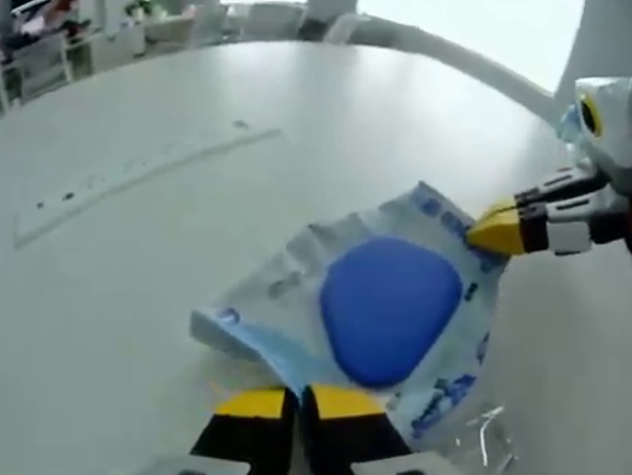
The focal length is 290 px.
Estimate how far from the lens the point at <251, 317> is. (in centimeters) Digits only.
12.9
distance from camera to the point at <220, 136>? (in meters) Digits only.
0.286
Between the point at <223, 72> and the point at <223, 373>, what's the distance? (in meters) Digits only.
0.535
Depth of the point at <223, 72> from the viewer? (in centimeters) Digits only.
47.8
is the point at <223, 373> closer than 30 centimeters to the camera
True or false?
true
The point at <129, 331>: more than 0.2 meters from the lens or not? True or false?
false
